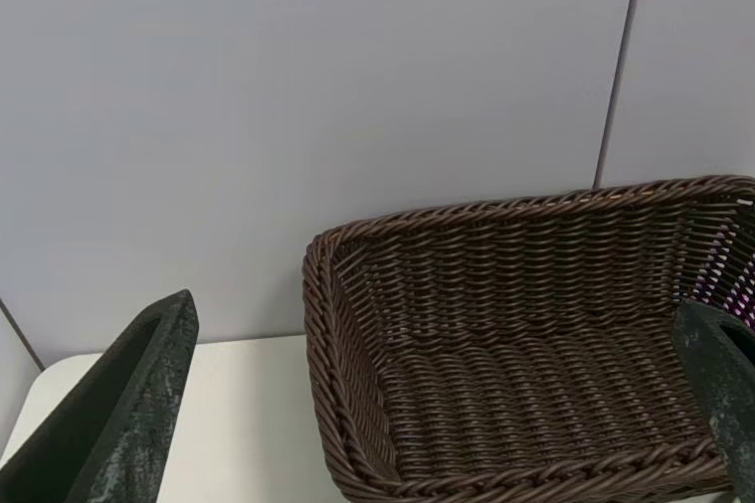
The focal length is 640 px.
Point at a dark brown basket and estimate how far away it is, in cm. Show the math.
Position in the image: (509, 417)
Edge pixels: (611, 189), (654, 502)
Size in the image = sqrt((654 - 611)^2 + (502 - 189)^2) = 316 px
Physical size ≈ 18.9 cm
Distance = focal length * physical size / size in the image = 640 * 18.9 / 316 = 38.3 cm
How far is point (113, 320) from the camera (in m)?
0.46
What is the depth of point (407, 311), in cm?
42.3
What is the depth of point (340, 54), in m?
0.34
